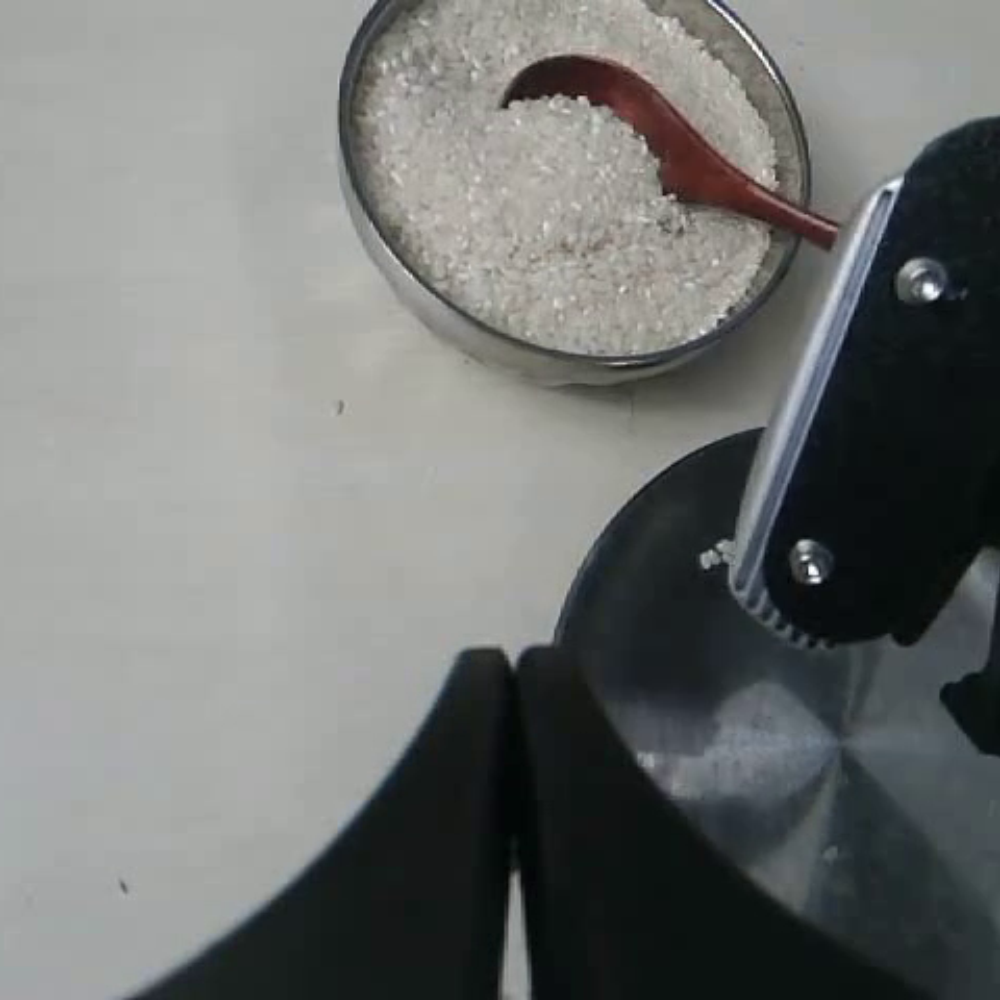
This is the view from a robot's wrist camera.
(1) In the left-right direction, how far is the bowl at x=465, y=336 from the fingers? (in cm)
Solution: 1.1 centimeters left
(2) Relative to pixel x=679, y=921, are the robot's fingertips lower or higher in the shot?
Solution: higher
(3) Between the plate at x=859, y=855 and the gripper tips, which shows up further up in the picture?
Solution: the gripper tips
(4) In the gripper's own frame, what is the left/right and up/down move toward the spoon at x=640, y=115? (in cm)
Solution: 4.0 centimeters right, then 5.9 centimeters up
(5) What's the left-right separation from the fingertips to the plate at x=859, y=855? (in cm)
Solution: 10.7 centimeters right
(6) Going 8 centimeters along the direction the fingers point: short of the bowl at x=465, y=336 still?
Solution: yes
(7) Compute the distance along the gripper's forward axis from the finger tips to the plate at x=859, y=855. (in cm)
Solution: 15.1 centimeters
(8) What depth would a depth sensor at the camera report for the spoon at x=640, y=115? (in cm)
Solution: 30.5 centimeters
